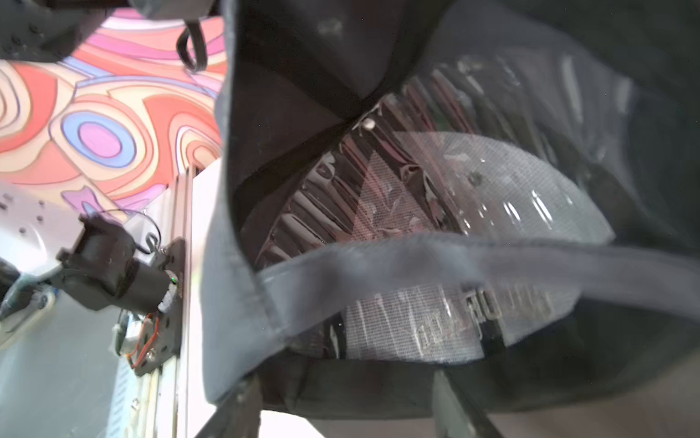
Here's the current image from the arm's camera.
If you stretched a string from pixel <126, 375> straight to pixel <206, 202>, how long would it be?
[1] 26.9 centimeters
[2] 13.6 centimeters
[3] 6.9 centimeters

[1] 26.9 centimeters

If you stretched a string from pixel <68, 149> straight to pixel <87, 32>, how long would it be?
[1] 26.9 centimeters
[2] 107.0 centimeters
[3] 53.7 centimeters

[3] 53.7 centimeters

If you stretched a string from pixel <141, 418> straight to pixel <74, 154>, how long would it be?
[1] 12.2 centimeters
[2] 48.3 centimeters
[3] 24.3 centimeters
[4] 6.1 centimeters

[2] 48.3 centimeters

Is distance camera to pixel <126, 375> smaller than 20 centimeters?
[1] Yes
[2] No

[2] No

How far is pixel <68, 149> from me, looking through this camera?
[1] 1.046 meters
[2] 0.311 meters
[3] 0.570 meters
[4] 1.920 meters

[3] 0.570 meters

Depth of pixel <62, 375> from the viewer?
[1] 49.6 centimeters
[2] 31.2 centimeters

[1] 49.6 centimeters

